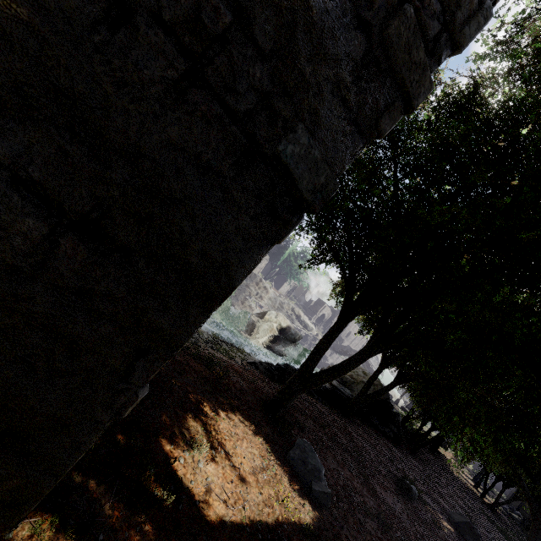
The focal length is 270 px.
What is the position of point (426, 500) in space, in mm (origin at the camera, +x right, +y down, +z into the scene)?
(6788, 10026, 11773)

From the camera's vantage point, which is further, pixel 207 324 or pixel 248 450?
pixel 207 324

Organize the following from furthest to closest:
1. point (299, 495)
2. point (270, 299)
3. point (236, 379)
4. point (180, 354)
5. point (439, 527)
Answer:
point (270, 299)
point (439, 527)
point (236, 379)
point (180, 354)
point (299, 495)

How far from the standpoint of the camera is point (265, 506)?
4.58m

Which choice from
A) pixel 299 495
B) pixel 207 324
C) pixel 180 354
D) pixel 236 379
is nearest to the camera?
pixel 299 495

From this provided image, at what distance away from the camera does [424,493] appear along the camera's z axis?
11742mm

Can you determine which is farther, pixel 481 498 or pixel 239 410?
pixel 481 498

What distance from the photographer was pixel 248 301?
43.1 m

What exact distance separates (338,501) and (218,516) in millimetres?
4151

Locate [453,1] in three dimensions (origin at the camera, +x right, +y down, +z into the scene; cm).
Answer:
(158, -233, 234)

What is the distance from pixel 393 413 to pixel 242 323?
15077 mm

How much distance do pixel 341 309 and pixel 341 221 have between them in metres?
2.59

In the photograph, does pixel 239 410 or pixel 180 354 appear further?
pixel 180 354

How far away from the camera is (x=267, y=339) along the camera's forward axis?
28.4m

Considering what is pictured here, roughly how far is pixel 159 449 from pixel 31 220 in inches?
150

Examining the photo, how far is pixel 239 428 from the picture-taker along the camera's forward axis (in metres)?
6.01

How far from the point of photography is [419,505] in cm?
1072

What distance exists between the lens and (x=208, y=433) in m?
5.11

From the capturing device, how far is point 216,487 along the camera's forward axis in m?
4.15

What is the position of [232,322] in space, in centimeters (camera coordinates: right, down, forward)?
(-367, 507, 2639)

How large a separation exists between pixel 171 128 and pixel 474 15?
9.79 feet

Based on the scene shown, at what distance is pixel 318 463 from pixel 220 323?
1553 centimetres

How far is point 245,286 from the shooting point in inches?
1842
